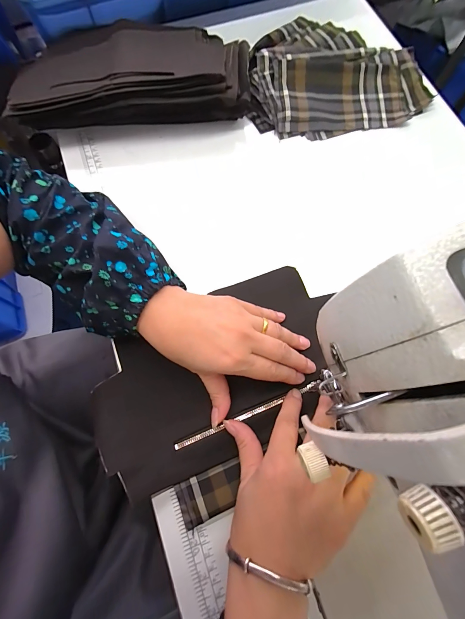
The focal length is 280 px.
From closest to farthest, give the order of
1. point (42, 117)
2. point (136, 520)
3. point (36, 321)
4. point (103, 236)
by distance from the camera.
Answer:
point (103, 236) < point (42, 117) < point (136, 520) < point (36, 321)

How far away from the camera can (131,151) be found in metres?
0.38

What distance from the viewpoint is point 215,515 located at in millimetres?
259

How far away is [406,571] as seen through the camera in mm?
246

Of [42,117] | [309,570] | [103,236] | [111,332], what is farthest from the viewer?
[42,117]

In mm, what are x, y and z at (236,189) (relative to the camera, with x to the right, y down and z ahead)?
(6, -189, 444)

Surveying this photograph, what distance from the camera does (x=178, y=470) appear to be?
26.4 centimetres

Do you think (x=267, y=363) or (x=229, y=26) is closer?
(x=267, y=363)

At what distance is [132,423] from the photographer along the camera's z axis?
0.28 m

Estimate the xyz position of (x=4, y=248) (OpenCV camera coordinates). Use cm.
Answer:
(-21.1, -5.6, 26.1)

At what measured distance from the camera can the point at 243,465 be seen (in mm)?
247

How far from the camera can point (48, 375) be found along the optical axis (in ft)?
1.28

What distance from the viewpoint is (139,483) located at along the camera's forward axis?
0.837 ft

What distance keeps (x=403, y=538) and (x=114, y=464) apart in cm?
26.9

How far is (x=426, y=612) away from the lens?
0.775 feet

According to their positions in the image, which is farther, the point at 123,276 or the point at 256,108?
the point at 256,108

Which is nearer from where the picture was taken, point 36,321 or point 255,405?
point 255,405

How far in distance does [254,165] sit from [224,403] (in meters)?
0.34

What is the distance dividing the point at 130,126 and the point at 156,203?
0.10m

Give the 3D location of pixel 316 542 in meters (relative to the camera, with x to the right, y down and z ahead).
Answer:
(0.058, 0.163, 0.197)

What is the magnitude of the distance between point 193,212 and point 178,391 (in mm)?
294

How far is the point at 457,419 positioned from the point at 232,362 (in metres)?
0.17

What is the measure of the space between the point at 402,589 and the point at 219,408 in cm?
21.6
